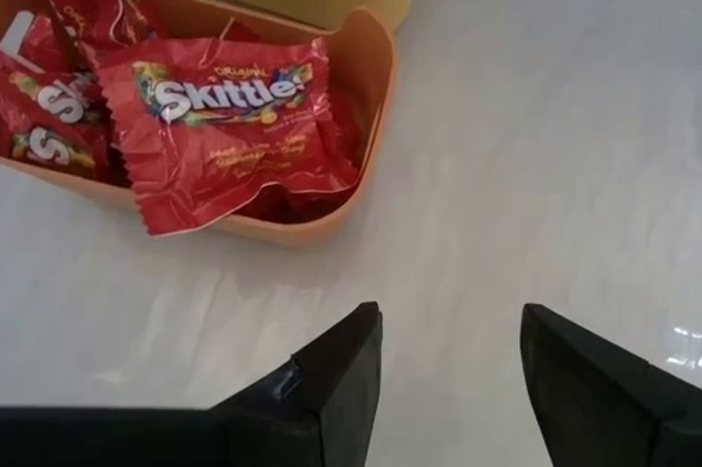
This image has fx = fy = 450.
To centre the orange tray at pixel (196, 15) in the shot, which way should the camera pan, left or right?
Left.
After spinning the image half a turn, is the orange tray at pixel (196, 15) on the right-hand side?
Yes.
